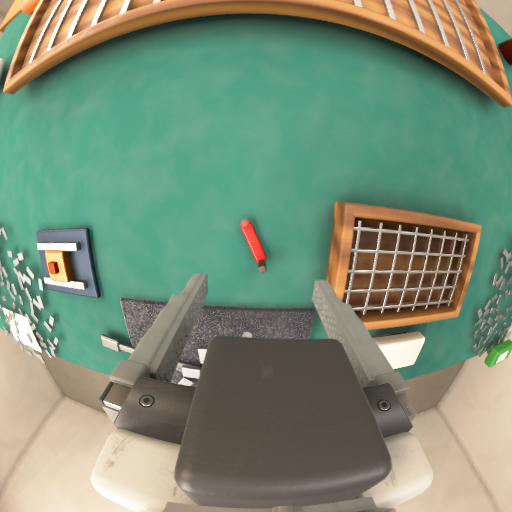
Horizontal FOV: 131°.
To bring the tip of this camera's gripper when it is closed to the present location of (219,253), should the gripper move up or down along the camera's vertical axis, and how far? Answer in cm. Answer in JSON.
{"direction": "up", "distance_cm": 2.7}

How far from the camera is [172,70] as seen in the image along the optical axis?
201 millimetres

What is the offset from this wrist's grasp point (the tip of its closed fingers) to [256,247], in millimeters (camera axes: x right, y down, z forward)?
(-3, -33, 92)

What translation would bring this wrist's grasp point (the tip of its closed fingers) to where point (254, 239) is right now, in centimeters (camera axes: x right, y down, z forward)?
(-0.6, -4.2, 8.9)

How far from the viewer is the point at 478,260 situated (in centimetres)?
27.2

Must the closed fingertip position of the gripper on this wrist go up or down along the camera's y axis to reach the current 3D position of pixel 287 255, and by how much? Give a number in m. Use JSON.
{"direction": "up", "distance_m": 0.024}

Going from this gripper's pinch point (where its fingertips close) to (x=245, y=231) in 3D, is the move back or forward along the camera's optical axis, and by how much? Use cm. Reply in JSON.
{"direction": "forward", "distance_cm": 8.7}

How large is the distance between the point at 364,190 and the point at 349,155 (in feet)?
0.154

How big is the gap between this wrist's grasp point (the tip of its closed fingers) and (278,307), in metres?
0.134

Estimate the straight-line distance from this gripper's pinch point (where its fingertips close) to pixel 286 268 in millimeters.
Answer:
113

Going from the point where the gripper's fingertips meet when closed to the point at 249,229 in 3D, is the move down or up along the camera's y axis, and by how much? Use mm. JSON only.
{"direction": "up", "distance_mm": 54}

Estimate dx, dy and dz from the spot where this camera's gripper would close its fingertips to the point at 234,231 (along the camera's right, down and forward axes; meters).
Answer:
(-0.029, -0.052, 0.095)

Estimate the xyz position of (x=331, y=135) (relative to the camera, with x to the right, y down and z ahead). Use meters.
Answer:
(0.089, -0.143, 0.228)

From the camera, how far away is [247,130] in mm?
228

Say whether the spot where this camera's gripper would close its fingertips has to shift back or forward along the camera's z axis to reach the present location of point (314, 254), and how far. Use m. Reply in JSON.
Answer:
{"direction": "forward", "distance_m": 0.103}

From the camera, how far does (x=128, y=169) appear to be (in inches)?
9.37

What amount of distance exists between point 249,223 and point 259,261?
0.146ft

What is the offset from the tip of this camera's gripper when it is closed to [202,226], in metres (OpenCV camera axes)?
(-0.068, -0.059, 0.093)

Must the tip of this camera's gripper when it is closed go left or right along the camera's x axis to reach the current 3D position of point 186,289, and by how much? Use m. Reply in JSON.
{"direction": "left", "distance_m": 0.048}
